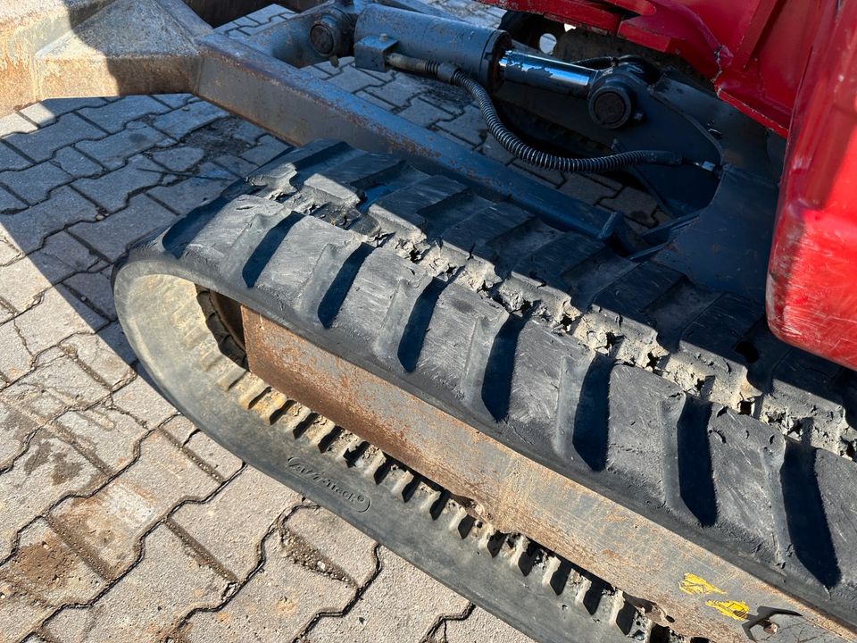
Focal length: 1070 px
Operator: Is the coiled hydraulic hose near (512, 137) more than 0.034 ft in width? (Y/N)
Robot: Y
Operator: What's the physical length of the concrete paving stone near (130, 505)? Use a full sentence.
Robot: Measured end to end, the concrete paving stone near (130, 505) is approximately 0.7 ft.
Operator: Please estimate the real-world length of the brand logo on track near (327, 483), taking its longest visible dimension. Use a full sentence.
Robot: The real-world length of the brand logo on track near (327, 483) comes to approximately 0.4 ft.
